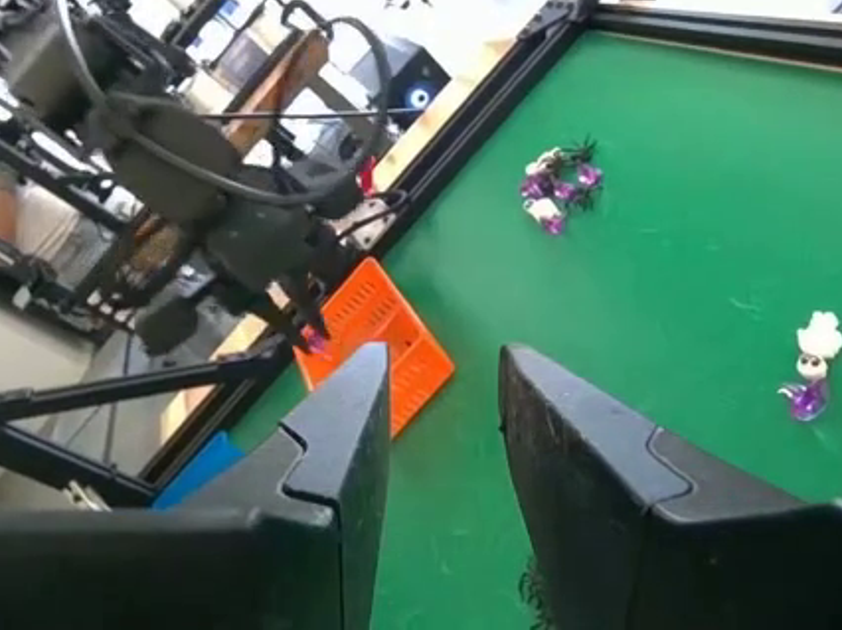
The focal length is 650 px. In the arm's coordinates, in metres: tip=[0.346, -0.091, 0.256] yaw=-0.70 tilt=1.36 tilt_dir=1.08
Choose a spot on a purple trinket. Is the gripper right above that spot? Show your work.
Purple trinket: at (809, 393)
Going straight down, the gripper lands: below the picture
Gap right in the picture ≈ 0.030 m
Gap up in the picture ≈ 0.137 m
Picture right, in the arm's axes = (cos(yaw), sin(yaw)) = (cos(-0.70), sin(-0.70)) = (0.765, -0.644)
Picture up, in the arm's axes = (-sin(yaw), cos(yaw)) = (0.644, 0.765)
Move = gap right × picture right + gap up × picture up = 0.030 × (0.765, -0.644) + 0.137 × (0.644, 0.765) = (0.111, 0.085) m
Goal = tip + move = (0.346, -0.091) + (0.111, 0.085) = (0.457, -0.006) m
Length of the move = √(0.111² + 0.085²) = 0.140 m
Lined up (within 0.02 m)? 0.140 ≥ 0.02, so no
